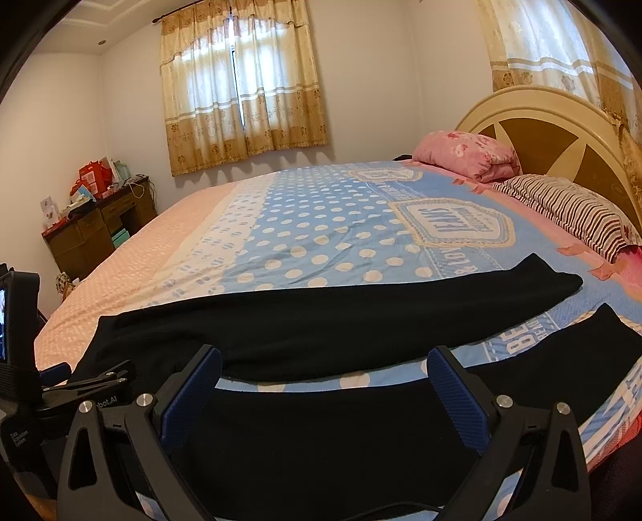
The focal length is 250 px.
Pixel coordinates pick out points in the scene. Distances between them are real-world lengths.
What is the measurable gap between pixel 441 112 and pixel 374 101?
0.600 meters

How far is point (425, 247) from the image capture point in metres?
0.474

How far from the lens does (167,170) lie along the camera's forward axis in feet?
6.233

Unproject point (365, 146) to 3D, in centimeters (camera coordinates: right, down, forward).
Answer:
(38.8, -116.2, 196.5)

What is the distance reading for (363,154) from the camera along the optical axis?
2.004 meters

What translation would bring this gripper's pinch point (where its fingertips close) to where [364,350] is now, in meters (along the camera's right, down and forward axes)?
(0.049, 0.052, 0.156)

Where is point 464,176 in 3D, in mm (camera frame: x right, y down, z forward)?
(622, -439, 885)

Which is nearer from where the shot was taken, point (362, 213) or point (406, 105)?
point (362, 213)

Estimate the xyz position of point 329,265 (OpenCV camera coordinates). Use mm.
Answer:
(14, -21, 455)

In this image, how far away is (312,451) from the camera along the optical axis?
0.182 meters

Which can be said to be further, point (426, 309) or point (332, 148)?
point (332, 148)

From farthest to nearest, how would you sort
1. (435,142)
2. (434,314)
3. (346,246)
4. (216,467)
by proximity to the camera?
1. (435,142)
2. (346,246)
3. (434,314)
4. (216,467)

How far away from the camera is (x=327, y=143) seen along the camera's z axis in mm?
1905

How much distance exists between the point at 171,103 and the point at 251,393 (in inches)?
98.78

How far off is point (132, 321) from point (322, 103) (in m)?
2.127

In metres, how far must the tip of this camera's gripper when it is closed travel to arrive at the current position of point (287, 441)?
0.139

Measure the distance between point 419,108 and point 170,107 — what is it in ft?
7.572

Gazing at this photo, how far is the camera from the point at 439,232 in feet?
1.712

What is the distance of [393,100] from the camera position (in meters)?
1.718

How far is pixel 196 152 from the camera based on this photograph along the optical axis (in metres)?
1.821

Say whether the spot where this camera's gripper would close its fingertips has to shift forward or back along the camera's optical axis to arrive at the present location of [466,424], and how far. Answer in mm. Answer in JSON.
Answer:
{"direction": "back", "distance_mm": 60}

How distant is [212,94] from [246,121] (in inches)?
17.53

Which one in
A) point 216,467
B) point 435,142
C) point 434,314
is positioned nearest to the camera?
point 216,467

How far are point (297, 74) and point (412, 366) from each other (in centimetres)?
224.3

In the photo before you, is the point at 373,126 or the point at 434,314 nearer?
the point at 434,314

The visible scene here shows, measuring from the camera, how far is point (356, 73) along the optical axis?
62.26 inches

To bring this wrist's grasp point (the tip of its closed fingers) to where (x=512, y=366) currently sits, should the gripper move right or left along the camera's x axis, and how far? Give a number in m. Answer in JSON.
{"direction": "right", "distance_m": 0.220}
